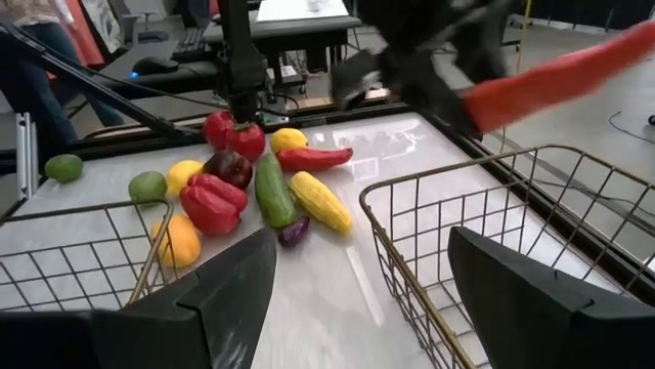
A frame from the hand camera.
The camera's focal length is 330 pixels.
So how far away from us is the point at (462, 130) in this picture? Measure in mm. 260 millimetres
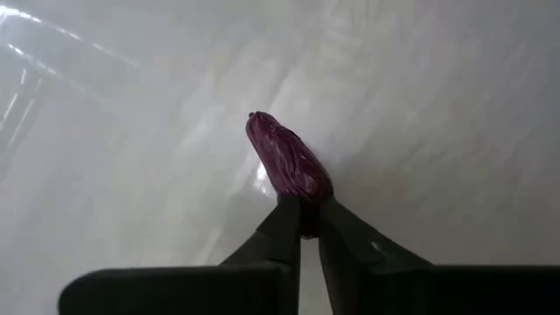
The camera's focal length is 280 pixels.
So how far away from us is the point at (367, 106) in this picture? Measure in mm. 139 millimetres
